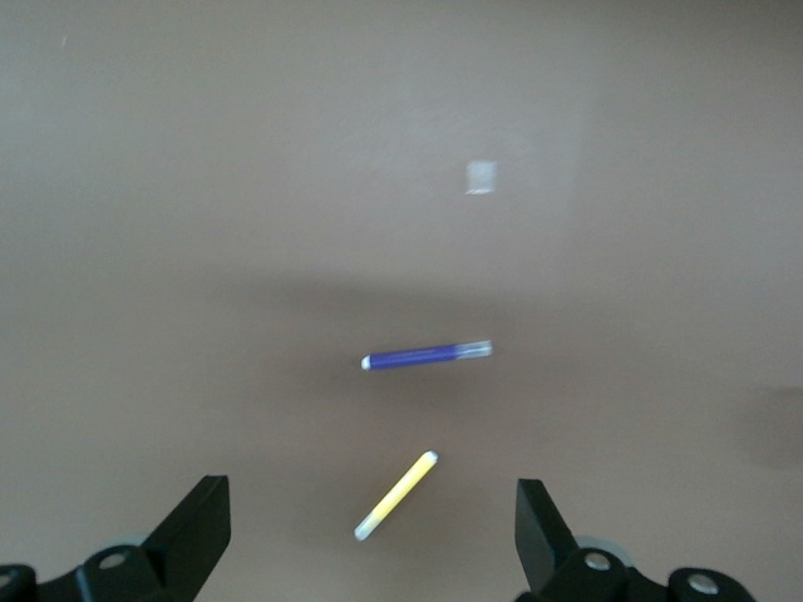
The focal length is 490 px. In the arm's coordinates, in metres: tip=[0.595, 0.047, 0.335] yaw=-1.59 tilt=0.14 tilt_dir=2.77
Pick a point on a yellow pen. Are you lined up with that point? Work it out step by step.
Yellow pen: at (394, 493)
Spot straight below the gripper: (411, 294)
Gap right in the picture: about -0.022 m
Gap up in the picture: about -0.220 m
Picture right, in the arm's axes = (cos(yaw), sin(yaw)) = (cos(-1.59), sin(-1.59)) = (-0.019, -1.000)
Picture up, in the arm's axes = (-sin(yaw), cos(yaw)) = (1.000, -0.019)
Move = gap right * picture right + gap up * picture up = -0.022 * (-0.019, -1.000) + (-0.220) * (1.000, -0.019) = (-0.220, 0.026) m
New position = tip + move = (0.595, 0.047) + (-0.220, 0.026) = (0.375, 0.073) m
Length of the move = sqrt((-0.220)^2 + 0.026^2) = 0.222 m
Lined up (within 0.02 m)? 0.222 >= 0.02, so no
